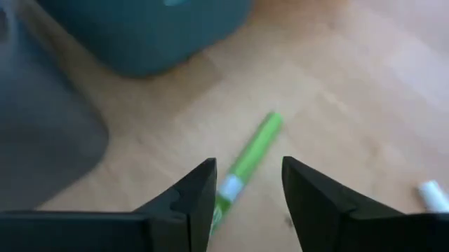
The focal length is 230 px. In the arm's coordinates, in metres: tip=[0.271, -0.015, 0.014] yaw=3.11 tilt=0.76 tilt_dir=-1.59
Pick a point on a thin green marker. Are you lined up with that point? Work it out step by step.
Thin green marker: at (245, 166)
Spot straight below the gripper: (243, 176)
Offset right in the picture ≈ 0.002 m
Offset up in the picture ≈ 0.006 m
Picture right, in the arm's axes = (cos(yaw), sin(yaw)) = (cos(3.11), sin(3.11)) = (-1.000, 0.032)
Picture up, in the arm's axes = (-sin(yaw), cos(yaw)) = (-0.032, -1.000)
Move = offset right * picture right + offset up * picture up = 0.002 * (-1.000, 0.032) + 0.006 * (-0.032, -1.000) = (-0.002, -0.006) m
Goal = tip + move = (0.271, -0.015) + (-0.002, -0.006) = (0.269, -0.021) m
Distance to move = sqrt((-0.002)^2 + (-0.006)^2) = 0.006 m
Lined up (within 0.02 m)? 0.006 < 0.02, so yes
